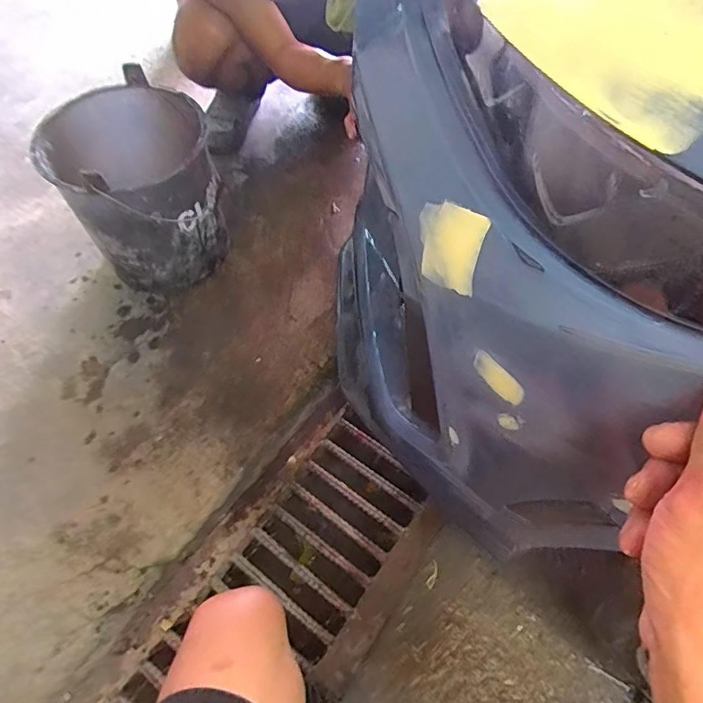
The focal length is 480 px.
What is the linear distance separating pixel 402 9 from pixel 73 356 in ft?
2.92

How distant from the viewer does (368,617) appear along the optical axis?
753 mm

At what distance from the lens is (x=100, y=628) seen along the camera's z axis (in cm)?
76.6

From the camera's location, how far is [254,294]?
105.0cm

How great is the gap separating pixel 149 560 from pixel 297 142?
3.651 feet

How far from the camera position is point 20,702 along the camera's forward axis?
722 mm

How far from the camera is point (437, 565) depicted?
784 millimetres

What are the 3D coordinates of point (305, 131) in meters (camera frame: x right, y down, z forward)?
(-0.132, -0.627, 1.373)

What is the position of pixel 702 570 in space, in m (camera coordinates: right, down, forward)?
(0.142, 0.089, 0.196)

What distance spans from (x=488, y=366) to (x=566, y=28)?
0.706ft

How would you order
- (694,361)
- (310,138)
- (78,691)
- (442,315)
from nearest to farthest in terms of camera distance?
(694,361), (442,315), (78,691), (310,138)

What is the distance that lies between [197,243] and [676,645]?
37.40 inches

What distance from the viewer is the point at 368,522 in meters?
0.96

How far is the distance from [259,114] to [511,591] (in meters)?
1.29

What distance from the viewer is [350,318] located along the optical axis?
2.568 ft

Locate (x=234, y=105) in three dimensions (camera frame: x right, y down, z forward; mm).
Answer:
(-288, -606, 1187)

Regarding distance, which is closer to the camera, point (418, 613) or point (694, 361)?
point (694, 361)

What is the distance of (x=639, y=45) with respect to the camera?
0.21 m

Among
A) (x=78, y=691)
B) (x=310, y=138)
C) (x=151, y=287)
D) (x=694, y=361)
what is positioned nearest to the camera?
(x=694, y=361)

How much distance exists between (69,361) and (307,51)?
0.77 meters

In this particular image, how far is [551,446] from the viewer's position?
0.37m

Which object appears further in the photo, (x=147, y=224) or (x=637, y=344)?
(x=147, y=224)

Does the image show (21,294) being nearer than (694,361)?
No
